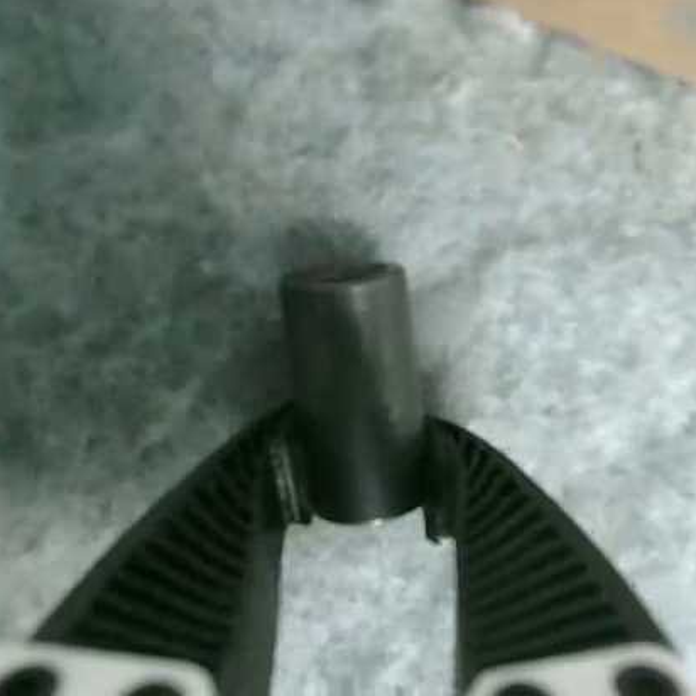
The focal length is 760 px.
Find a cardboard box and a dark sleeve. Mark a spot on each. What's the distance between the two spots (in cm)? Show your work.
Cardboard box: at (693, 4), depth ≈ 9.6 cm
Dark sleeve: at (345, 369), depth ≈ 10.4 cm
Gap in the image plane ≈ 6.5 cm
Depth gap = 10.4 − 9.6 = 0.8 cm
Total distance = √(gap in the image plane² + depth gap²) = √(6.5² + 0.8²) = 6.5 cm
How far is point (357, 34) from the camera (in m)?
0.121
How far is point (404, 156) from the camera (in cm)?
12.1
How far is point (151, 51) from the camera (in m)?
0.119
